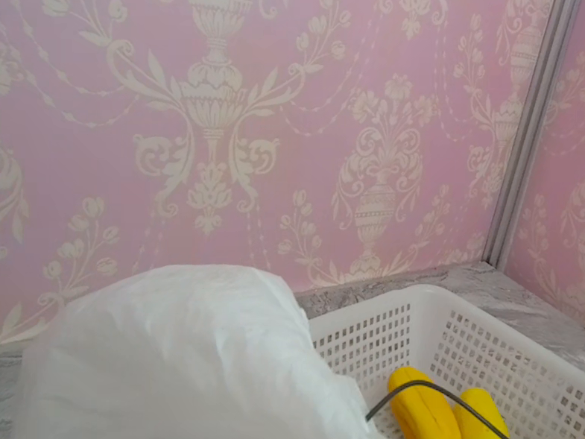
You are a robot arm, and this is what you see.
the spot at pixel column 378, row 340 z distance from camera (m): 0.58
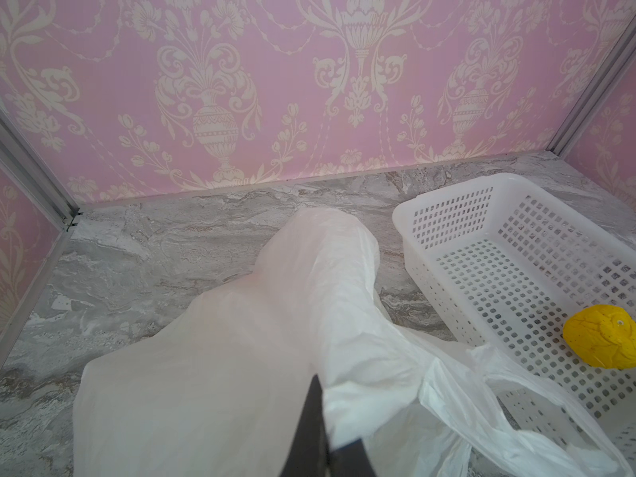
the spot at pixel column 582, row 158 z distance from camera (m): 0.68
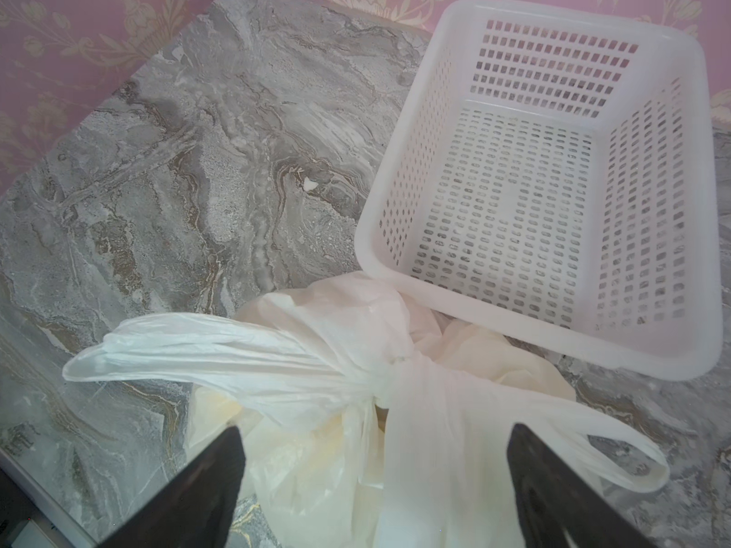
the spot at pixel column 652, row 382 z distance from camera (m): 0.29
